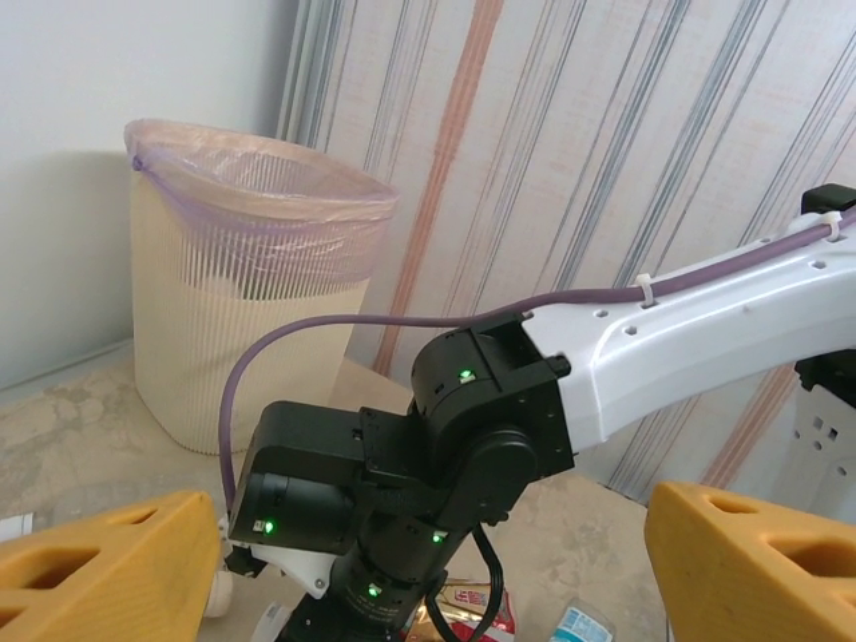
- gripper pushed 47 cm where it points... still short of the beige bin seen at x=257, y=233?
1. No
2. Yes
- 1
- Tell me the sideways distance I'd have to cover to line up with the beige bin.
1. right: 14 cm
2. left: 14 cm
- 2
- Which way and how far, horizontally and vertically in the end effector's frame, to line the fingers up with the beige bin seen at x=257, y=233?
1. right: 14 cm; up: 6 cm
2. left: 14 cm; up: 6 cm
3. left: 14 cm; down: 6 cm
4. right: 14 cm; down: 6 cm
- 3
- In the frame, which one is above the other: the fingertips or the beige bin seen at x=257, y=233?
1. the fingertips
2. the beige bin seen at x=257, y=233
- 2
